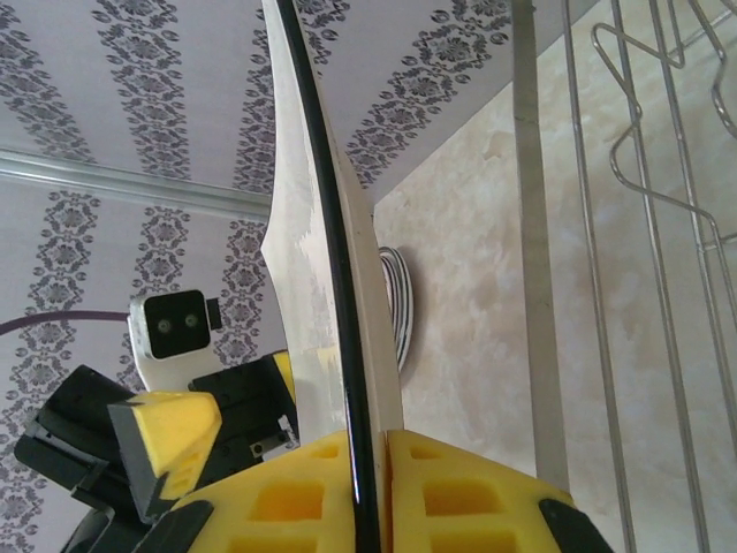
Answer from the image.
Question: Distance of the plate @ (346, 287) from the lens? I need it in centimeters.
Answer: Its depth is about 7.3 cm.

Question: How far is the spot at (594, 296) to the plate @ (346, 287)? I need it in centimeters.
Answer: About 27.0 cm.

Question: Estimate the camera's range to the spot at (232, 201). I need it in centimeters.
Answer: 75.8 cm, roughly.

